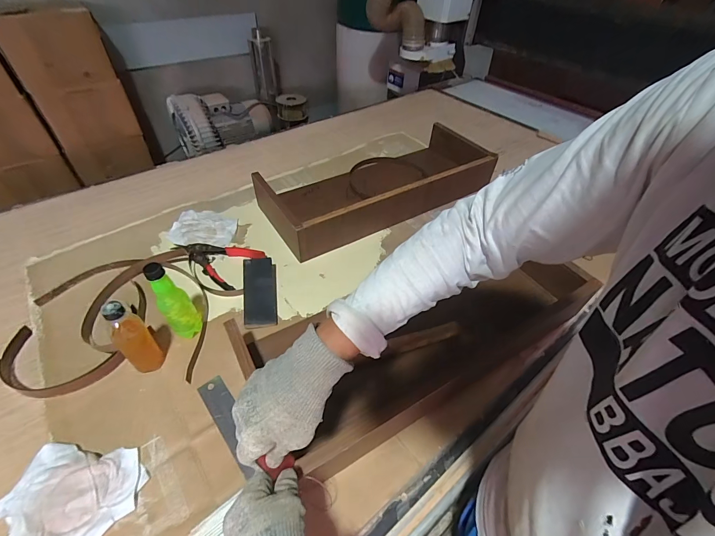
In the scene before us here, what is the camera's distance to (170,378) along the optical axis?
646 millimetres

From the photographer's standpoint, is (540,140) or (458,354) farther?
(540,140)

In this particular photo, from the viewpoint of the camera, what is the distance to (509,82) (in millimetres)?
1891

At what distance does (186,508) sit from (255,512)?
27.0cm

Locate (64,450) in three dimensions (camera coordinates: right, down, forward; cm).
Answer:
(-47.1, 29.4, 54.1)

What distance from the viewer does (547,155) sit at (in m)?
0.312

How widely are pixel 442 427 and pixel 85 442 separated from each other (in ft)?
2.015

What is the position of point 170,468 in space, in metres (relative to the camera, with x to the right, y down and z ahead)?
(-0.300, 0.322, 0.540)

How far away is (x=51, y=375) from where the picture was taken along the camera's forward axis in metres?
0.637

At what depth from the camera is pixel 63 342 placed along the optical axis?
0.685m

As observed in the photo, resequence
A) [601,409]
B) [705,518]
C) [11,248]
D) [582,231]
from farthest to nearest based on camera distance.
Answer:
[11,248]
[582,231]
[601,409]
[705,518]

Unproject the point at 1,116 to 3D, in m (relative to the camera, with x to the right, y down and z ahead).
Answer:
(-1.396, -0.594, 1.320)

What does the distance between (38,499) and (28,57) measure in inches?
62.99

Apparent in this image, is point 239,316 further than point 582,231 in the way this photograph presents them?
Yes

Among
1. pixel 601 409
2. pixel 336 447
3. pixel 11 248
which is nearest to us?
pixel 601 409

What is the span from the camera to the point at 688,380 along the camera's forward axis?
0.189 meters

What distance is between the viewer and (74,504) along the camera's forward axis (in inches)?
19.28

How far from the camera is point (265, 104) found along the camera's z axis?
190.3 cm

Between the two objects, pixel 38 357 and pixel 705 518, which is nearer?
pixel 705 518

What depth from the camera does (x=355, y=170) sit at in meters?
1.132

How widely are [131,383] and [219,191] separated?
0.643 meters

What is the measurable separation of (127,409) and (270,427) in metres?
0.460

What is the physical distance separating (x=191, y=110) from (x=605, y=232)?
1.933 meters
